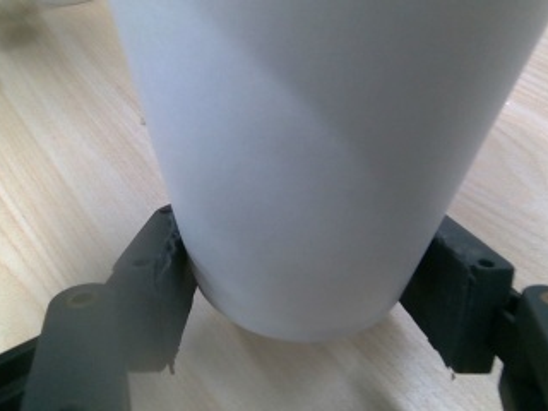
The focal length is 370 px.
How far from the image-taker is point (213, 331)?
0.374ft

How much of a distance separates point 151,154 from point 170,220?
0.079m

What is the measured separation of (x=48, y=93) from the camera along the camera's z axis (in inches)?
6.99

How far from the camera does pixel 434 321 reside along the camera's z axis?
79mm

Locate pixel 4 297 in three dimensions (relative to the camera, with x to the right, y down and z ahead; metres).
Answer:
(-0.089, 0.030, 0.119)

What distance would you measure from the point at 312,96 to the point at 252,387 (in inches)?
3.63

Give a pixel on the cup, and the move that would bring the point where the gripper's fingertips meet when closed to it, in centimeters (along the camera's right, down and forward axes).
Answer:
(309, 163), offset (-0.1, -1.2, -6.7)

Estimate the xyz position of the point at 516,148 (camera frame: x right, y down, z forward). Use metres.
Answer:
(0.101, -0.024, 0.158)

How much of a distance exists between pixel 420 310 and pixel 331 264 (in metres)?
0.036

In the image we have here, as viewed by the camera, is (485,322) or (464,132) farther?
(485,322)

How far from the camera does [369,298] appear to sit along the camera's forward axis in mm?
72

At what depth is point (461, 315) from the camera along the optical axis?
0.070 meters

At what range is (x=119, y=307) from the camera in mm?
62

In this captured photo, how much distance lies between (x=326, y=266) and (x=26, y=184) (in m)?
0.139

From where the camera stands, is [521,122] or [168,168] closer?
[168,168]

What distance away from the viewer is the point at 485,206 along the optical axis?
142 mm

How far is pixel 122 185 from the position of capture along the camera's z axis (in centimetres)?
14.6

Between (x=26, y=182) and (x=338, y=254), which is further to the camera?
(x=26, y=182)
